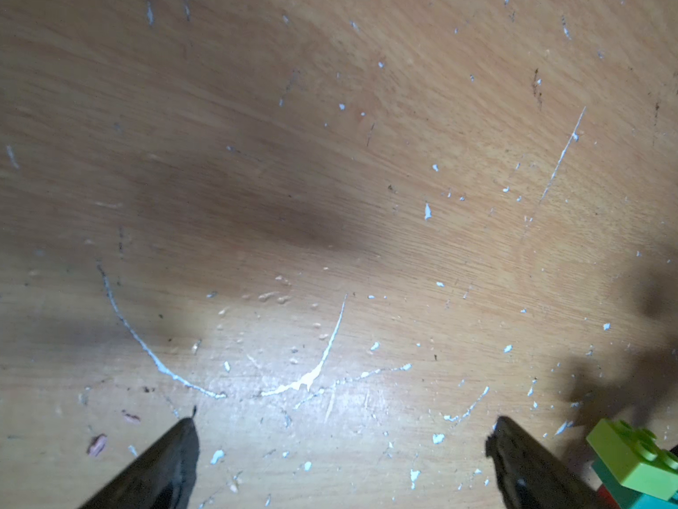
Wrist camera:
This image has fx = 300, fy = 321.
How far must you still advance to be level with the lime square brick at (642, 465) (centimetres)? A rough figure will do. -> 5 cm
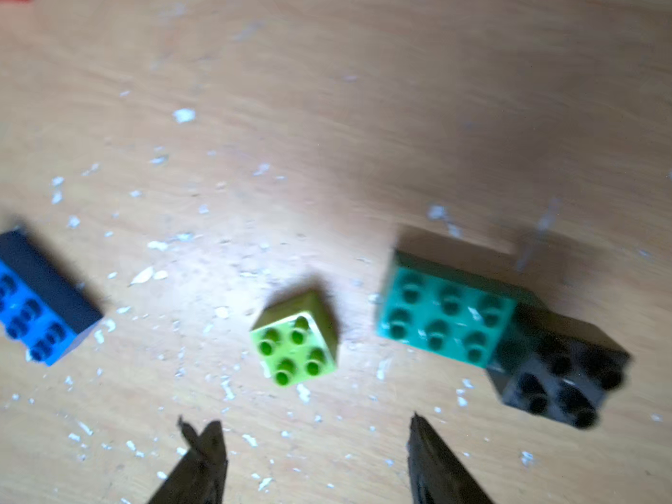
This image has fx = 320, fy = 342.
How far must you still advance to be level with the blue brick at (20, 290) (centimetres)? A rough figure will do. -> 7 cm
